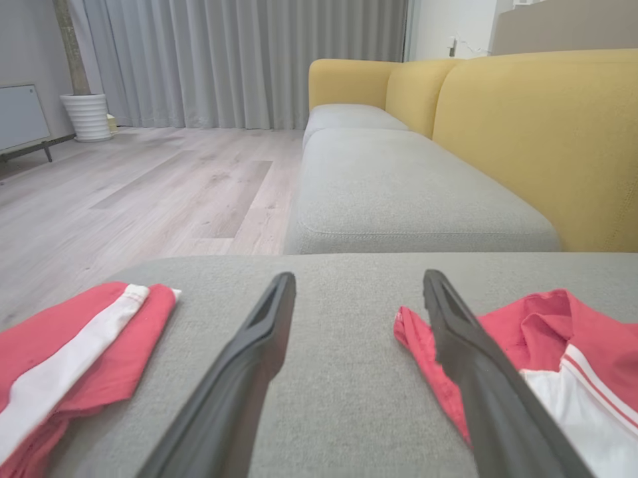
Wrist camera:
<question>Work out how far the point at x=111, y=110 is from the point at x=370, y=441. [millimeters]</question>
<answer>4371 millimetres.</answer>
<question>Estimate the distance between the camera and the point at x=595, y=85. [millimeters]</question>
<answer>596 millimetres.</answer>
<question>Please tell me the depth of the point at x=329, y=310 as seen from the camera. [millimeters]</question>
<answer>330 millimetres.</answer>
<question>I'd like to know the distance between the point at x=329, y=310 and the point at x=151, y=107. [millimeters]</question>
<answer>4046 millimetres.</answer>
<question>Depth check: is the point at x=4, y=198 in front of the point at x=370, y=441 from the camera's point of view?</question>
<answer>No.</answer>
